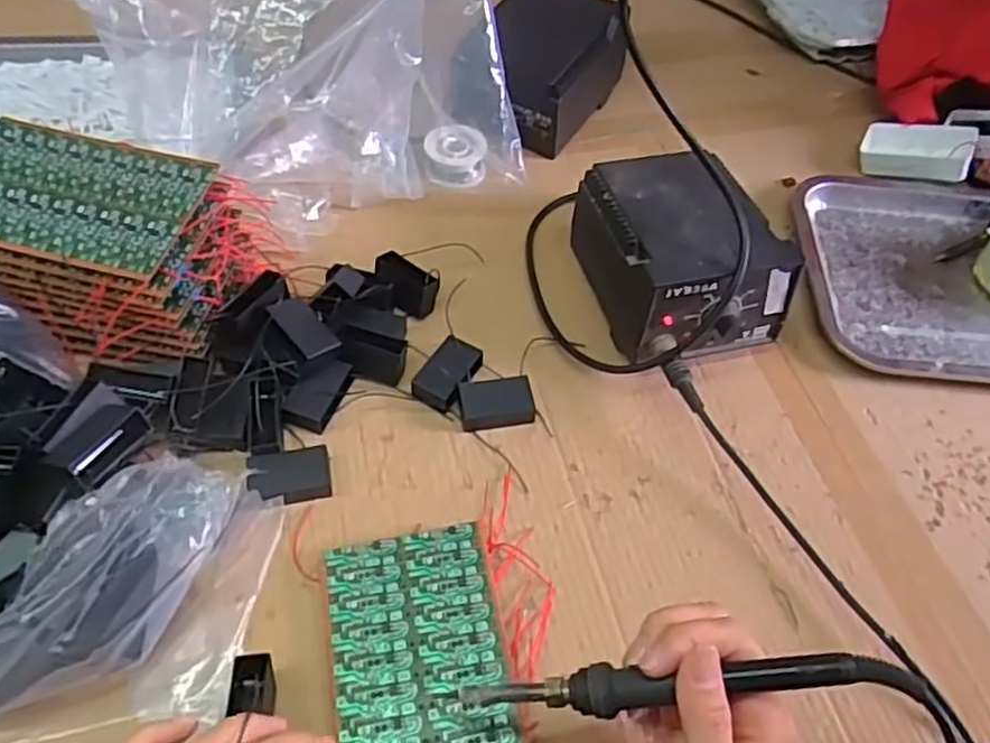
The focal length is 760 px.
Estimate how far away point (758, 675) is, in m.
0.329
